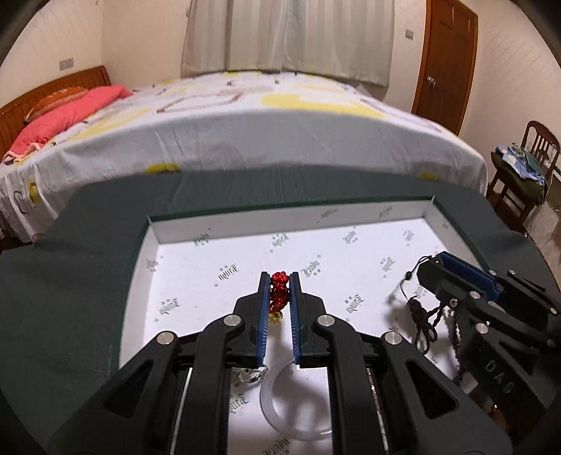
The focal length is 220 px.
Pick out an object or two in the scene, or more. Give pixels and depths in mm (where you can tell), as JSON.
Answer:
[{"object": "chair", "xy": [515, 179]}, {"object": "white bangle", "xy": [281, 402]}, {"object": "bed", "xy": [245, 122], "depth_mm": 339}, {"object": "dark green cloth table", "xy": [70, 297]}, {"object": "red knotted cord charm", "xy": [279, 292]}, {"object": "white-lined tray", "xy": [217, 245], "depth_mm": 197}]

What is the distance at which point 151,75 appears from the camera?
4.080ft

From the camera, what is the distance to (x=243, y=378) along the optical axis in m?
0.113

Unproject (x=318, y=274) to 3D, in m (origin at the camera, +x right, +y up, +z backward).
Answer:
(0.033, -0.041, -0.179)

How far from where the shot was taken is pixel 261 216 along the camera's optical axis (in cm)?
19.8

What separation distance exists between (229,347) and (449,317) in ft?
0.640

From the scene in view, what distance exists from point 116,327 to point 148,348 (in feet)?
0.275

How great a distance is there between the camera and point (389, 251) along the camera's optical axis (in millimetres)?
201

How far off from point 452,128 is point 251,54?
2.229 m

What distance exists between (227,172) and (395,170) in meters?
0.329

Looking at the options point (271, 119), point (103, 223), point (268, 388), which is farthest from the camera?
point (271, 119)

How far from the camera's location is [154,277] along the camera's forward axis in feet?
0.546

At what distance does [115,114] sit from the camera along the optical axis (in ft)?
1.615

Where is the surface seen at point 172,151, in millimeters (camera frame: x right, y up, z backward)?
(-200, 139, -348)

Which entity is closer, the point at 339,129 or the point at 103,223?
the point at 103,223

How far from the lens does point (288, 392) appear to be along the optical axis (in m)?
0.109

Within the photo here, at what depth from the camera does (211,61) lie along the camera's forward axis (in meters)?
1.225

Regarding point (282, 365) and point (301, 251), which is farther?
point (301, 251)
